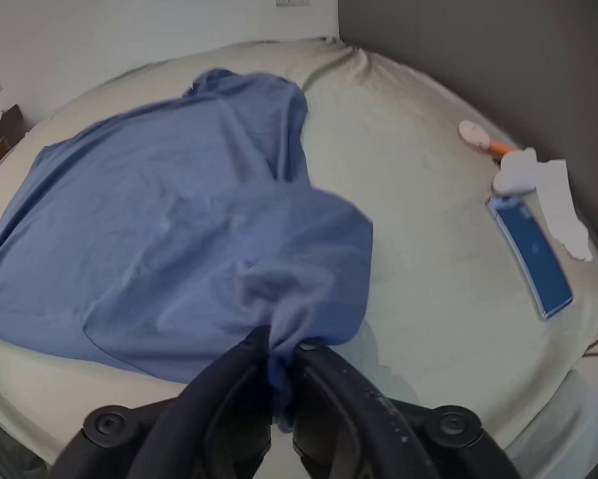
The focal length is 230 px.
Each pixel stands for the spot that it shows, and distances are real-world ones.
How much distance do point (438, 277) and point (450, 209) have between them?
0.084 m

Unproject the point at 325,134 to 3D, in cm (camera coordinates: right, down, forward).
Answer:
(3.5, -13.2, 27.7)

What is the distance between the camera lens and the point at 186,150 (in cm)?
26.2

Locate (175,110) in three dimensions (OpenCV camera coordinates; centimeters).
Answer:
(-23.3, -24.5, 35.7)

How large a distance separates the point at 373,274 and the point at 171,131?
0.345 metres

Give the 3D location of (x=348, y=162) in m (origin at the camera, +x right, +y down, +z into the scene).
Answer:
(0.055, -0.083, 0.241)

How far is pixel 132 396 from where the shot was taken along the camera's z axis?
106 millimetres

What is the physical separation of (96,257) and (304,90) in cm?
42.2

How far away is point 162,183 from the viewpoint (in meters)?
0.222

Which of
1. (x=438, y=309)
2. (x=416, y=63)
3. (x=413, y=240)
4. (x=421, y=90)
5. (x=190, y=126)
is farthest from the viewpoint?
(x=416, y=63)

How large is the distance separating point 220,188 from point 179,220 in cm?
5.2

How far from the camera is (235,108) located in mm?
324

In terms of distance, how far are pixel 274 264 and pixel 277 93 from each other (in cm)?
32.2

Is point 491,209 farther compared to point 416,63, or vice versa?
point 416,63

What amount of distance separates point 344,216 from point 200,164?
18.4 centimetres

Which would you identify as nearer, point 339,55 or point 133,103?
point 133,103

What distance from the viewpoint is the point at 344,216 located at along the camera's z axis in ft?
0.480

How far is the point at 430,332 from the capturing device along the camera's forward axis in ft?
0.457

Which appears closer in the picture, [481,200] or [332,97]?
[481,200]

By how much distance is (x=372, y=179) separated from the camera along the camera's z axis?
22.6cm

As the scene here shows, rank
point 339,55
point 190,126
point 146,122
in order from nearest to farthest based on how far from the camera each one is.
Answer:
point 190,126
point 146,122
point 339,55

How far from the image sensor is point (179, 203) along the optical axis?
0.641ft

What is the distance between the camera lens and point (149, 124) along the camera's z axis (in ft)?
1.078
